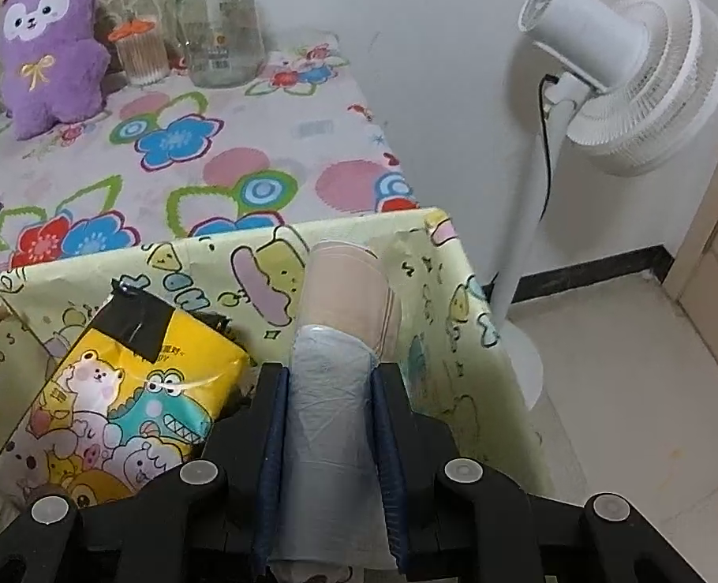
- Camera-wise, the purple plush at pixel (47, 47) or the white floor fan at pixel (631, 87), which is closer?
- the purple plush
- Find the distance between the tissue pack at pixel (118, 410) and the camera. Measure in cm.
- Depth: 11.2 cm.
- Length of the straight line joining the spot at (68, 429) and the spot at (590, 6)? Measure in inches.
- Around 24.4 in, point to point.
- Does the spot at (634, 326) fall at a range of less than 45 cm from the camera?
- no
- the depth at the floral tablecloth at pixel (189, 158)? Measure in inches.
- The floral tablecloth at pixel (189, 158) sits about 15.0 in away.
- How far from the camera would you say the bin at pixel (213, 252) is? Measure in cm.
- Its depth is about 16.9 cm.
